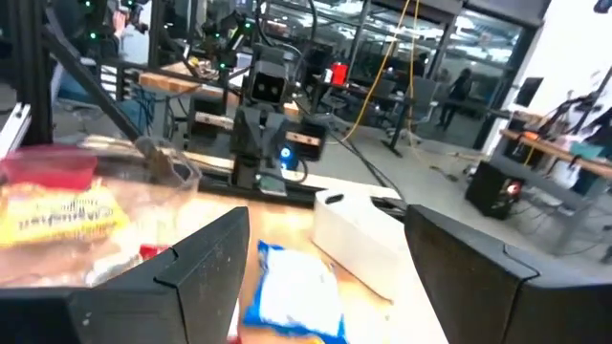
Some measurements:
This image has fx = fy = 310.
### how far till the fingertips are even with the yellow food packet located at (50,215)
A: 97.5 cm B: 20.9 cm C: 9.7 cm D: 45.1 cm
B: 20.9 cm

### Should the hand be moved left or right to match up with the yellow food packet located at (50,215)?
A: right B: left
B: left

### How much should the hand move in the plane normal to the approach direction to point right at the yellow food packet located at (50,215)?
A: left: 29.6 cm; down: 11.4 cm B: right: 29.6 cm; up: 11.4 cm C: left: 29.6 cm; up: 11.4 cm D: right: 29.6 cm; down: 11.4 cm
A: left: 29.6 cm; down: 11.4 cm

